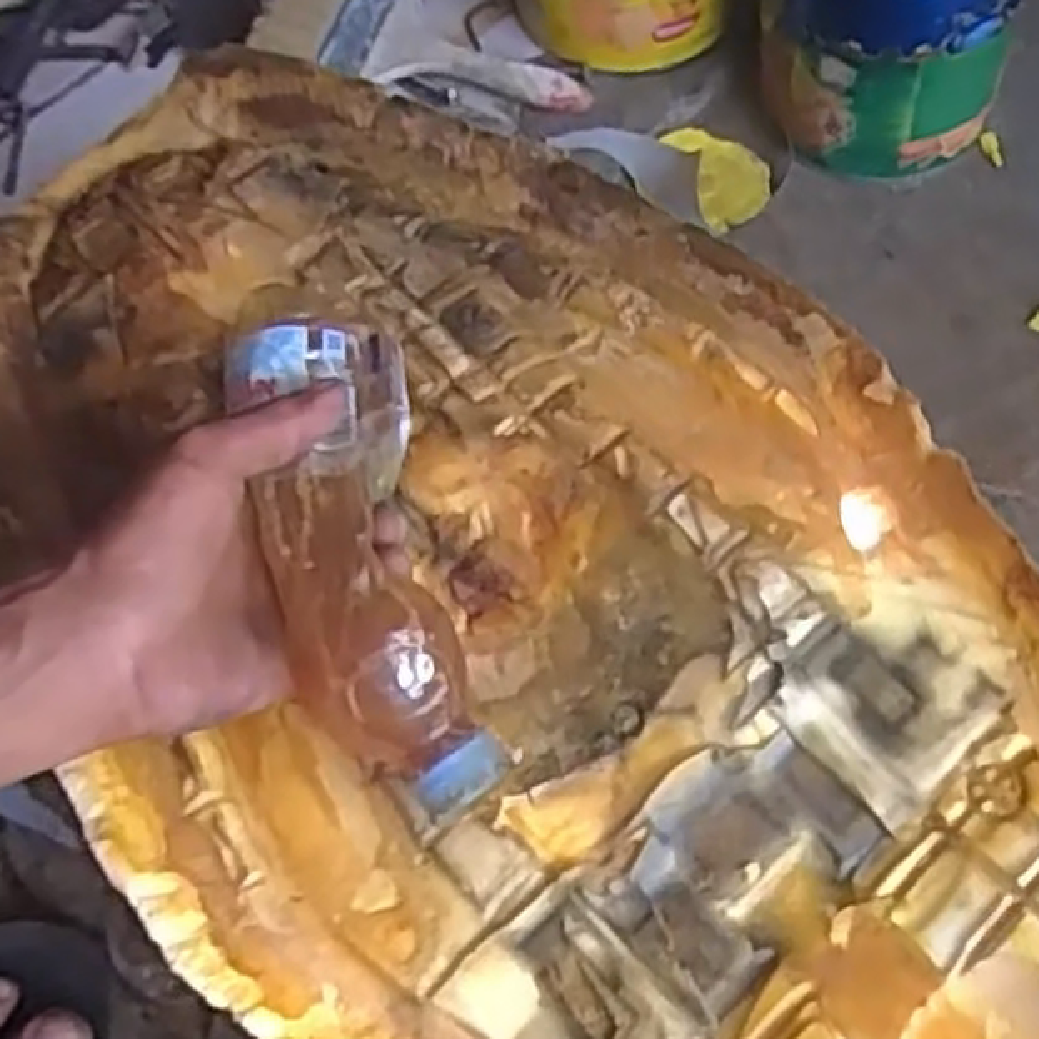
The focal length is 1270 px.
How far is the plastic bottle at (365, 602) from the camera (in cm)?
46.9
